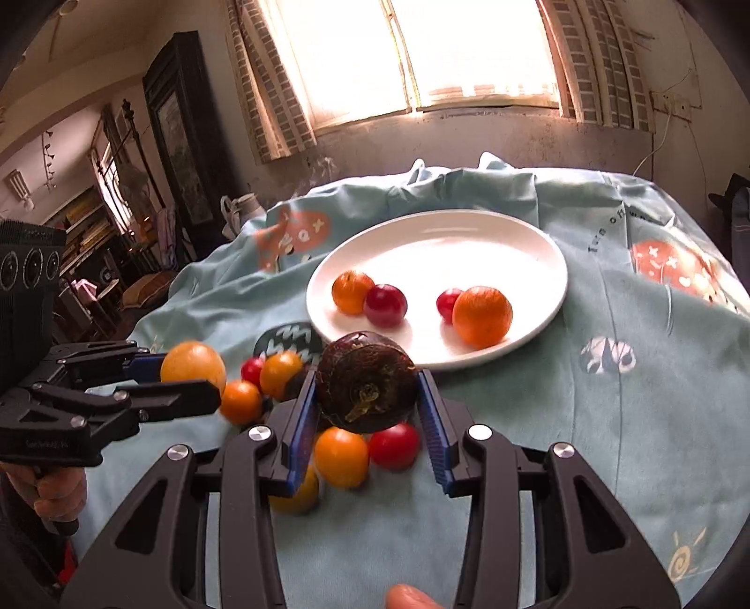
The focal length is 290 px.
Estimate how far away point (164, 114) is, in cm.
111.0
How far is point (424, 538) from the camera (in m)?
0.12
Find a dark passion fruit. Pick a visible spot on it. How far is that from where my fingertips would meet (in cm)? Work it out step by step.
Where the fingertips would meet: pixel (373, 384), depth: about 12.9 cm
Dark passion fruit: pixel (365, 377), depth: about 10.5 cm
Forward = object depth - fingertip depth = 10.5 - 12.9 = -2.4 cm
Right of the fingertips: about -0.3 cm
Down from the fingertips: about -1.0 cm
Straight-line distance = sqrt(forward^2 + right^2 + down^2) = sqrt((-2.4)^2 + (-0.3)^2 + (-1.0)^2) = 2.6 cm
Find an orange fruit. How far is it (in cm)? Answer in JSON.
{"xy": [483, 311], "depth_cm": 18.6}
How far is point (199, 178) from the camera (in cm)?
129.7
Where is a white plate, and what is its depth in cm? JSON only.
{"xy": [431, 252], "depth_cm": 33.8}
